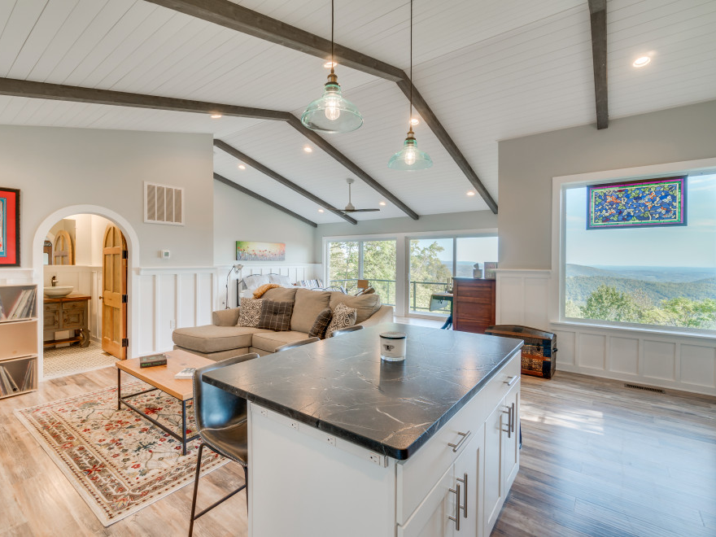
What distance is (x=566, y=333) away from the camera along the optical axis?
4581 mm

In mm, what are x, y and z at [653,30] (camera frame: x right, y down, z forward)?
(2401, -1935, 3082)

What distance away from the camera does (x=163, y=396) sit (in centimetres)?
359

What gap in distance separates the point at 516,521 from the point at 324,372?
1388mm

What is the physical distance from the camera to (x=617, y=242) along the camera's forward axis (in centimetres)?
441

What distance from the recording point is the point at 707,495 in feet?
7.32

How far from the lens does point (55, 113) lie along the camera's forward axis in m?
3.68

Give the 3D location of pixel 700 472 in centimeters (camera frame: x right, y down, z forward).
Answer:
(221, 132, 246)

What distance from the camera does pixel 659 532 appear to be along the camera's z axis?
194 centimetres

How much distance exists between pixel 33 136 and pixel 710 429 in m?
7.07

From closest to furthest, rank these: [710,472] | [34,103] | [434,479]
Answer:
[434,479] < [710,472] < [34,103]

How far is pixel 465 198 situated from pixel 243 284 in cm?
537

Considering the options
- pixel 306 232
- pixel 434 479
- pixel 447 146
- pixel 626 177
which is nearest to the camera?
pixel 434 479

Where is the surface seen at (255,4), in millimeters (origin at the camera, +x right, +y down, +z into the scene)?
(-723, -1844, 2544)

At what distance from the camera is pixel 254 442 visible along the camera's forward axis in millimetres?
1354

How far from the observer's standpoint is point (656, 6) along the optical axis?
9.39 ft

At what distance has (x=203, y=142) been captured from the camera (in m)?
5.54

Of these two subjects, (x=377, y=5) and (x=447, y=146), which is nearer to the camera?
(x=377, y=5)

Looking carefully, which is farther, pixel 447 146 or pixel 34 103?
pixel 447 146

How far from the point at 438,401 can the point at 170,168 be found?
5.27 metres

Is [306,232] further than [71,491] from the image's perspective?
Yes

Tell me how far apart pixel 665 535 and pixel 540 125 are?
13.5 ft

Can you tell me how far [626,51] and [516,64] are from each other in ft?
2.92
